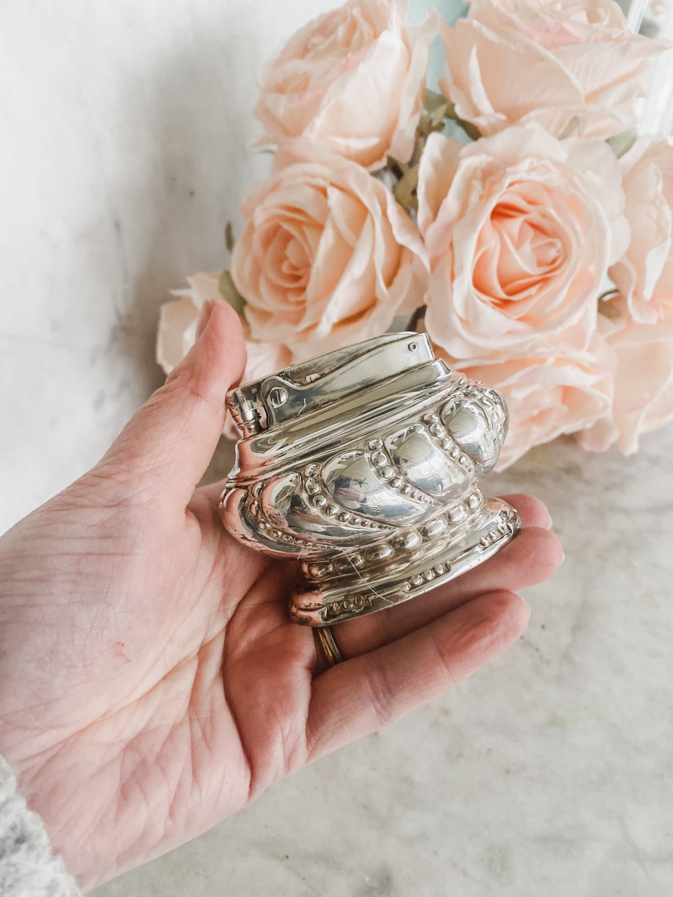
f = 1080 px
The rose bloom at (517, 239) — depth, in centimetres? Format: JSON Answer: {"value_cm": 34.9}
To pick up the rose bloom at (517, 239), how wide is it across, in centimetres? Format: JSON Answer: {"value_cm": 7.5}
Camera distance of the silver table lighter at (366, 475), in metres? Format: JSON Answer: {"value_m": 0.306}
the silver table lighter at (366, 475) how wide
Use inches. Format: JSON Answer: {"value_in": 3.4}
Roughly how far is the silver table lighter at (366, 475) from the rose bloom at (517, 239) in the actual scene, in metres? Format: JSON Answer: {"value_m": 0.101}
